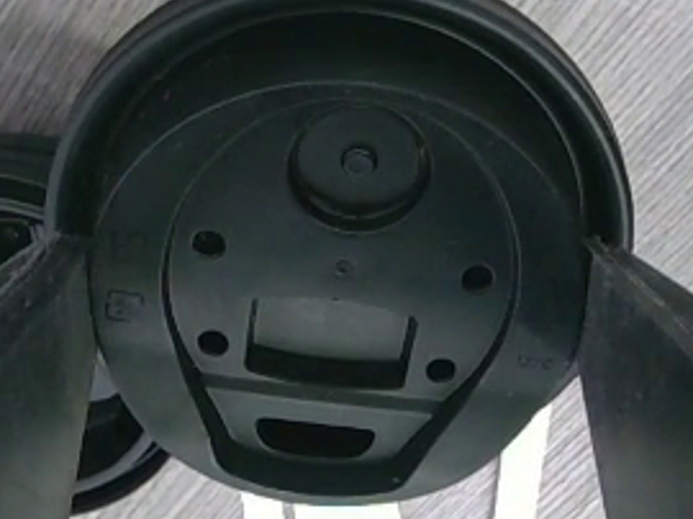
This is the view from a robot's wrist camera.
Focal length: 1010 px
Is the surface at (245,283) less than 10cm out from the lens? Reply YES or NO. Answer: NO
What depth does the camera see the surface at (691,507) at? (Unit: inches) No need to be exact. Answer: The depth is 4in.
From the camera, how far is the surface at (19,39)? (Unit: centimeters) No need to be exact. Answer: Maybe 23cm.
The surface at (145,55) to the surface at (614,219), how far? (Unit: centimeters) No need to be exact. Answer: Around 7cm.
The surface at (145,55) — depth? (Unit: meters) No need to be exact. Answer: That's 0.14m.
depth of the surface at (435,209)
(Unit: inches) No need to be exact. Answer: Maybe 5in.
